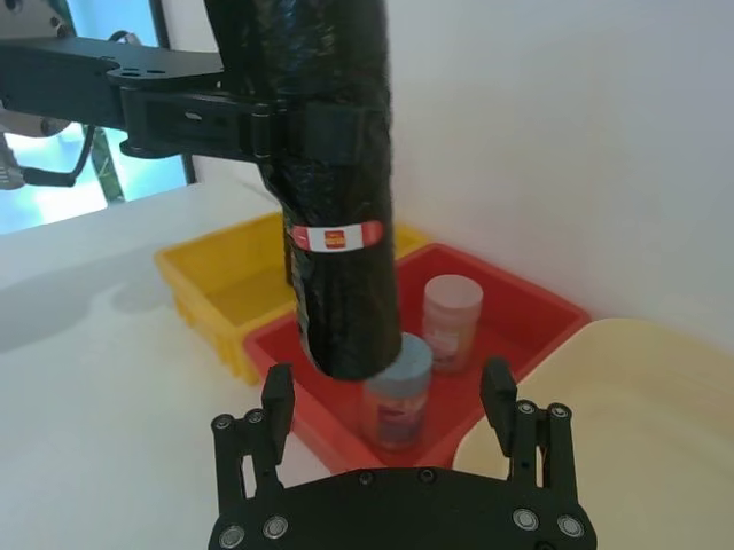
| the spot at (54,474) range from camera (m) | 0.343 |
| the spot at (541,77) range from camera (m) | 0.368 |
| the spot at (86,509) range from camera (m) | 0.321 |
